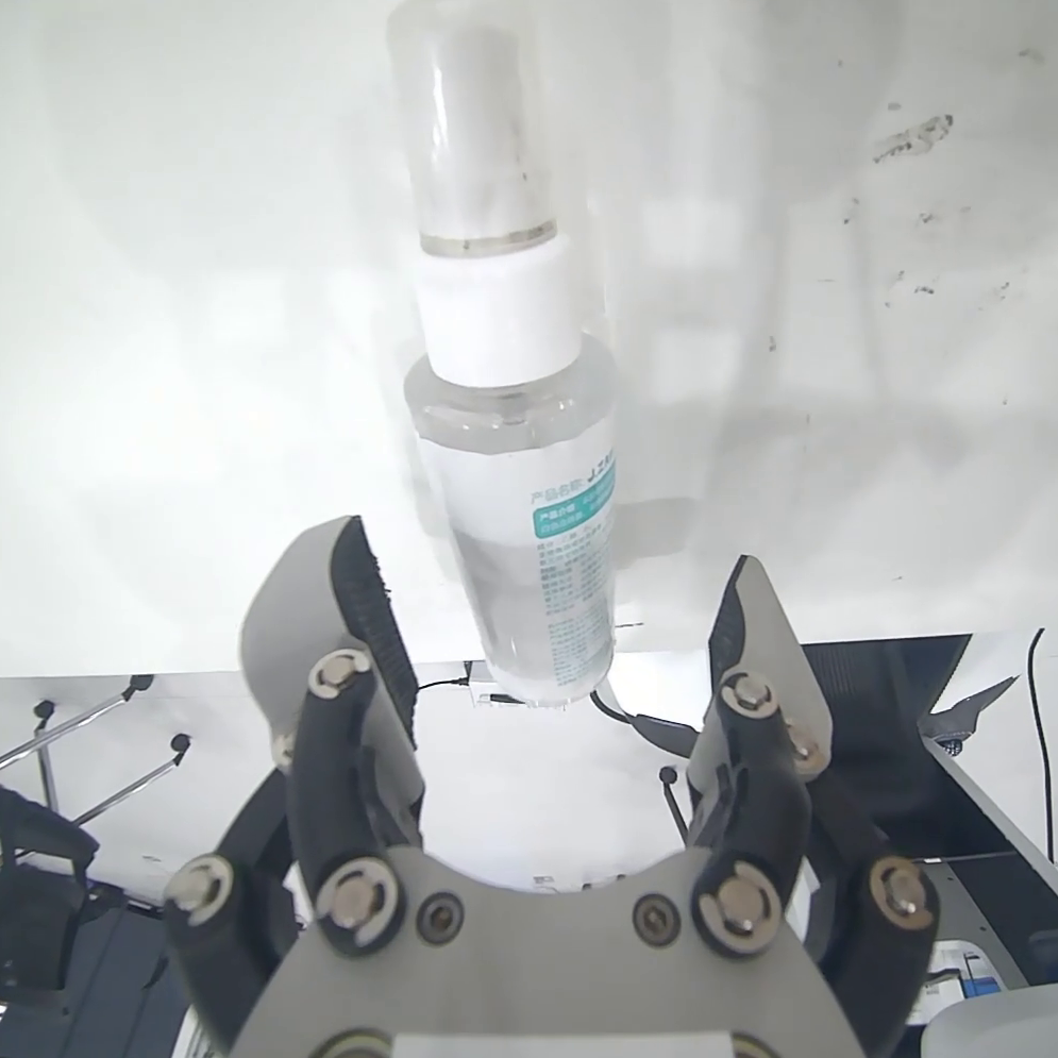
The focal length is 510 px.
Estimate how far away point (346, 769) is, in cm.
7.2
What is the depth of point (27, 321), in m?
0.108
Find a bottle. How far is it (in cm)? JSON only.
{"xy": [508, 393], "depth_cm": 8.4}
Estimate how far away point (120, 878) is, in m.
3.182
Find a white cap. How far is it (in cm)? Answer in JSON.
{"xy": [499, 320], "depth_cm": 7.7}
